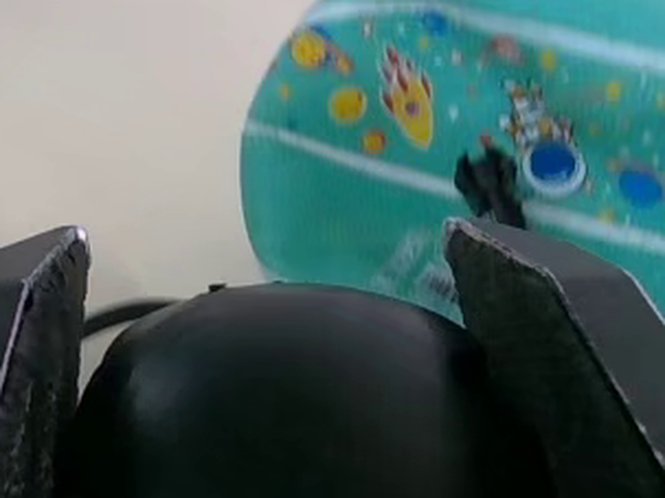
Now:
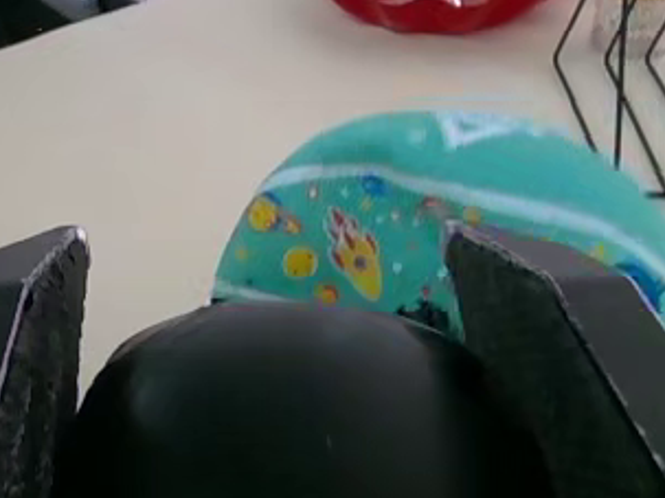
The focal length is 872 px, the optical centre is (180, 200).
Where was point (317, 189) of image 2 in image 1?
[371, 24]
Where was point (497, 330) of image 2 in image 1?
on the gripper
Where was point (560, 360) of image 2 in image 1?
on the gripper
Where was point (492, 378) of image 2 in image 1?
on the gripper
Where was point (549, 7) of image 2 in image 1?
out of view
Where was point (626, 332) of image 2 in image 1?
on the gripper
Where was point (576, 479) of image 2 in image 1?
on the gripper
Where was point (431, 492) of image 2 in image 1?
on the gripper
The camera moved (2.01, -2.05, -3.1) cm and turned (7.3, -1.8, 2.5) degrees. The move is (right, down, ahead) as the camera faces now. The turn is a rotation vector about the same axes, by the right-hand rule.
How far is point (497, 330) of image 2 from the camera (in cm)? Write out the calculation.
Match in image 1: it moves with the camera, so can't triangulate
Depth by eye: about 8.4 cm
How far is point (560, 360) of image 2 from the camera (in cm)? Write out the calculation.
Match in image 1: it moves with the camera, so can't triangulate
Depth by eye: about 7.1 cm
